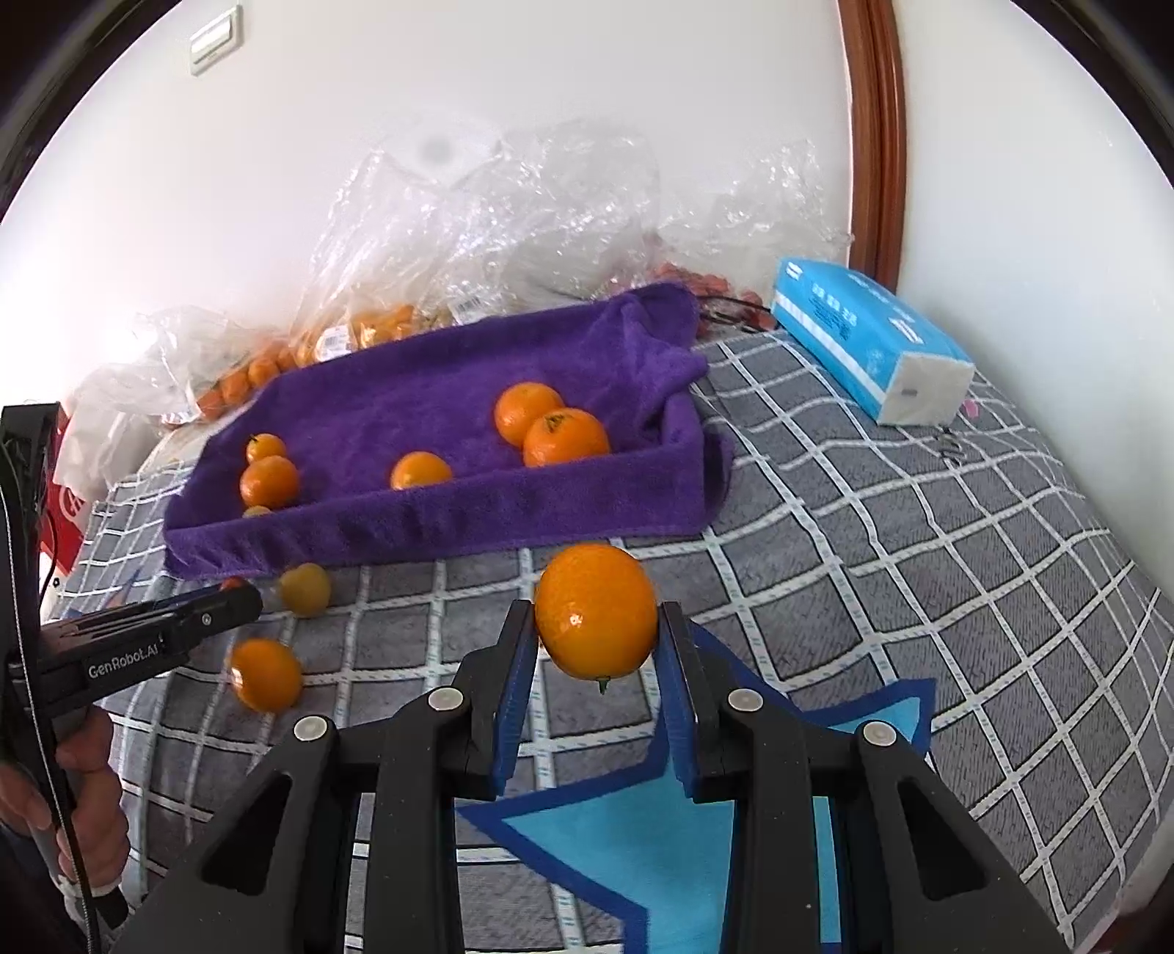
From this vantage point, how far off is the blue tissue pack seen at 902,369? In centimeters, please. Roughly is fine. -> Roughly 21 centimeters from the viewpoint.
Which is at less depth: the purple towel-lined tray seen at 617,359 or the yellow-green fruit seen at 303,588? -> It looks like the yellow-green fruit is nearer.
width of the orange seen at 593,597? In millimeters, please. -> Probably around 30 millimeters.
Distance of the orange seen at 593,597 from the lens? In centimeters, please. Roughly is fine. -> I'd estimate 10 centimeters.
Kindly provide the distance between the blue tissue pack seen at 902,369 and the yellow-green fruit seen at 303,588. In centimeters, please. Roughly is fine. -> Roughly 34 centimeters in a straight line.
